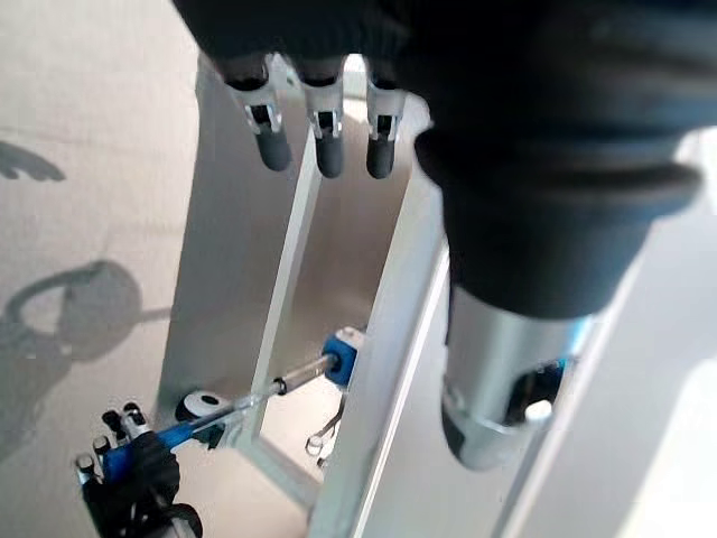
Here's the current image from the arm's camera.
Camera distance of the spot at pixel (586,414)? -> 0.231m
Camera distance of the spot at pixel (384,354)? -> 0.358m
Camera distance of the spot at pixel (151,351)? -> 0.665m
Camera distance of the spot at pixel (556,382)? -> 0.075m
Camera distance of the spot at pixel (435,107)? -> 0.061m
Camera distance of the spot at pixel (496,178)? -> 0.057m
